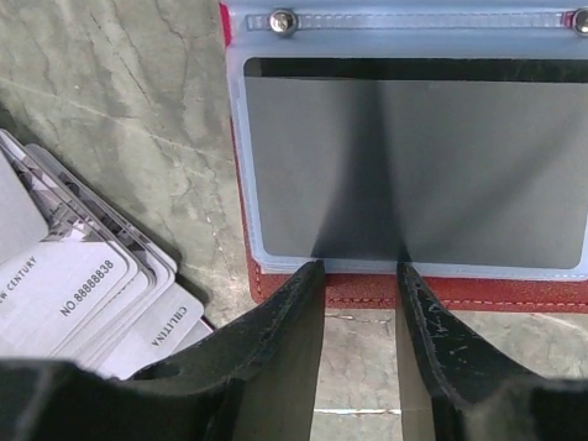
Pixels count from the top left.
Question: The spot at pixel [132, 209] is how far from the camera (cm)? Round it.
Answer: The depth is 16cm.

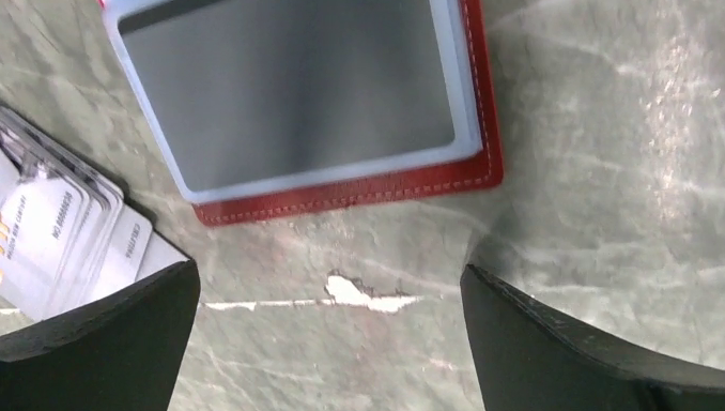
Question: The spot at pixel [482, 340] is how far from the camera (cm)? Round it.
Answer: The depth is 13cm.

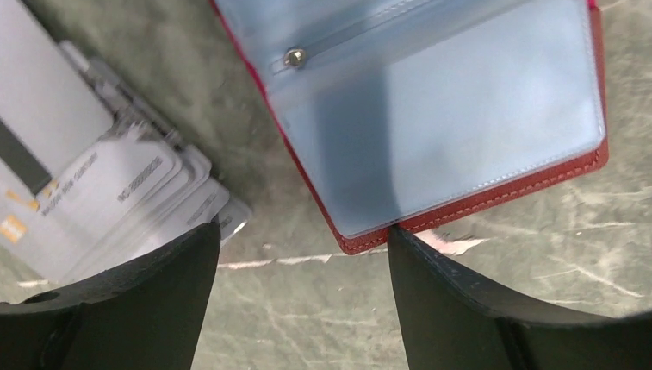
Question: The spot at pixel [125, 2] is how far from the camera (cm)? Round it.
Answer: The depth is 12cm.

